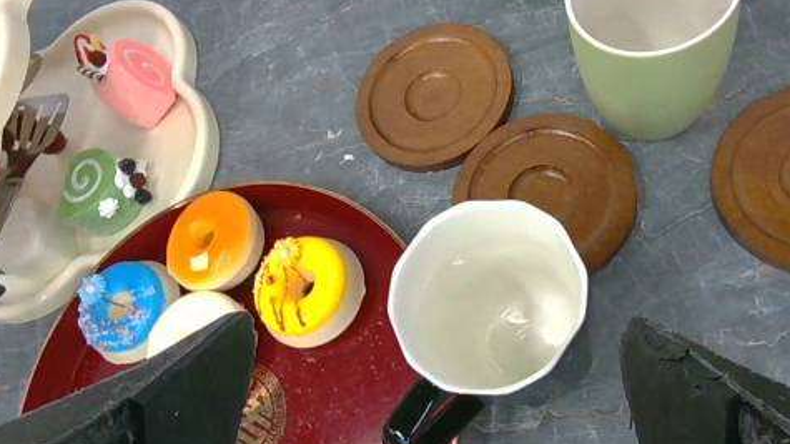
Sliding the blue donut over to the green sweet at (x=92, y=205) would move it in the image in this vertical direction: up.
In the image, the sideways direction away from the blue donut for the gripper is right.
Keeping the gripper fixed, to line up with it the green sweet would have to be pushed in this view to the right.
